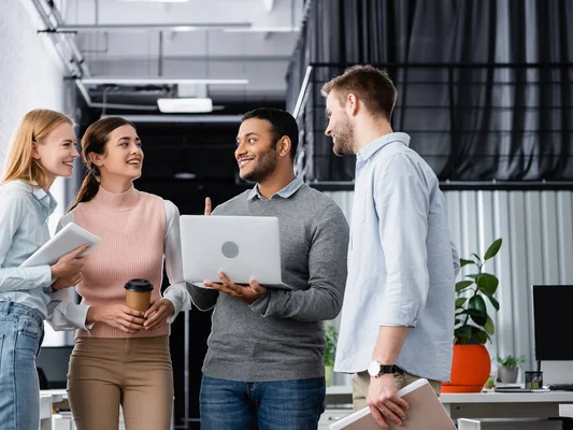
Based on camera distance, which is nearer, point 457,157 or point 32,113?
point 32,113

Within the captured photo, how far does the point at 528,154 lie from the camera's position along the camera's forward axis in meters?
7.74

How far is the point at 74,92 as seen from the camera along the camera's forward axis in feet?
37.1

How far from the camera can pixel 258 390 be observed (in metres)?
2.52

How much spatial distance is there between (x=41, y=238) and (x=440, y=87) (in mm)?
5685

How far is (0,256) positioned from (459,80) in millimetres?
5911

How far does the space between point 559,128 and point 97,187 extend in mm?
5743

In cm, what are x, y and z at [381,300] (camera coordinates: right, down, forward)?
(22, 20, 218)

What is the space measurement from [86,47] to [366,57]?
470 centimetres

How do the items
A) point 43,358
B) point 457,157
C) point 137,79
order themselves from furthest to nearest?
point 137,79 → point 457,157 → point 43,358

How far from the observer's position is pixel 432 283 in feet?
7.27

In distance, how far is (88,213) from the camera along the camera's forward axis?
2.76 m

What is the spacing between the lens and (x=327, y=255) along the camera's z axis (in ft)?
8.41

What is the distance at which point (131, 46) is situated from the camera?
1126cm

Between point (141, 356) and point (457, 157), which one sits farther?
point (457, 157)

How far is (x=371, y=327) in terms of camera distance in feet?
7.15

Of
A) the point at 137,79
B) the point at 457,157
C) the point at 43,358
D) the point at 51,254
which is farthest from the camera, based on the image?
the point at 137,79

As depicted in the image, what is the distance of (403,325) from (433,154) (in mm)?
5755

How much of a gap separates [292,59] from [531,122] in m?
3.51

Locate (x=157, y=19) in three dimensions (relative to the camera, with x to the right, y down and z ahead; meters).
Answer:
(-1.38, -2.09, 9.99)

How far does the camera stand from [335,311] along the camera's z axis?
8.36 ft

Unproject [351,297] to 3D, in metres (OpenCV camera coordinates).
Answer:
(0.15, 0.20, 2.23)
